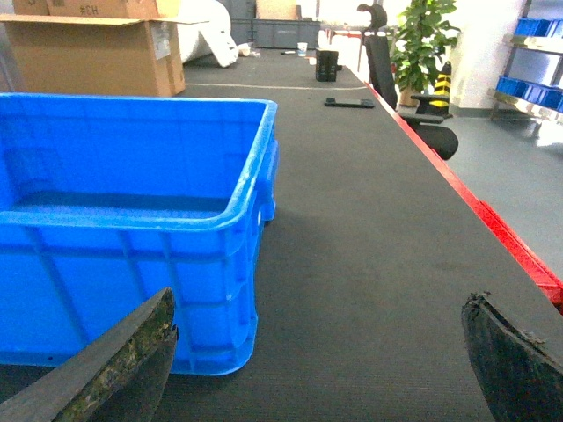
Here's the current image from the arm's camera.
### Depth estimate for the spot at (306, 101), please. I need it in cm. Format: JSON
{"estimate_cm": 124.6}

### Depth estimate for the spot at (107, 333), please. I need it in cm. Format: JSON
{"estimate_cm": 8.1}

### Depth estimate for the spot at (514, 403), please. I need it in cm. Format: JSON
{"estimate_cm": 8.1}

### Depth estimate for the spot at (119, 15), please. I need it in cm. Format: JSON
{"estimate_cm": 105.8}

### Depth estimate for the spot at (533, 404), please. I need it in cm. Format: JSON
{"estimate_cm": 7.5}

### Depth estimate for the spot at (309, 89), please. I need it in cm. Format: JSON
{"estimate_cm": 143.8}

